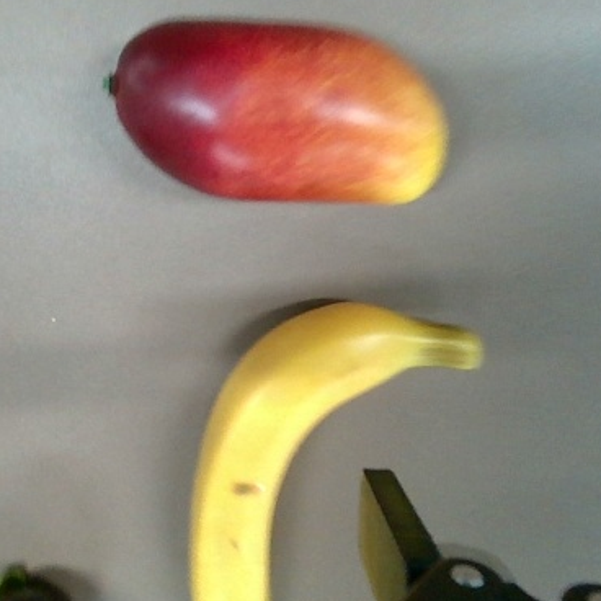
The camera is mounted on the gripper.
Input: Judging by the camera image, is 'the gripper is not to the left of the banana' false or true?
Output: false
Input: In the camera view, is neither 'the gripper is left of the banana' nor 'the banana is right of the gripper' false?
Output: yes
